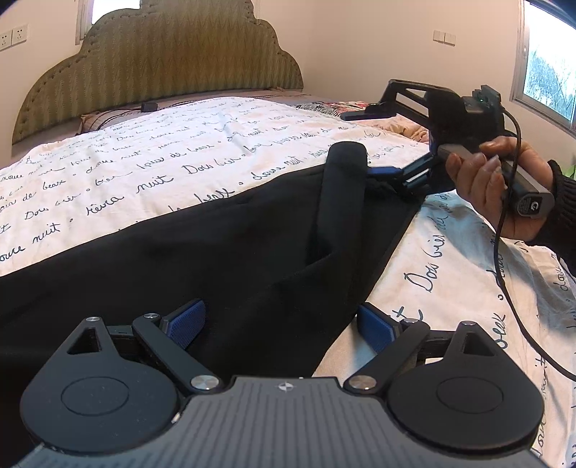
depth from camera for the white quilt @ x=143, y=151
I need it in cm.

32.7

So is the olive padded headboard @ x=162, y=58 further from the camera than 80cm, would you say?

Yep

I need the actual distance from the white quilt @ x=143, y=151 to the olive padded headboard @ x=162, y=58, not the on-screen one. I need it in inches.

46.3

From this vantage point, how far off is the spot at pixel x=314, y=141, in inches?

16.0

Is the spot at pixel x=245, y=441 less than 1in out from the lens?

Nope

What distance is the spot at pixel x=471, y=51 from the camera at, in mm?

1129

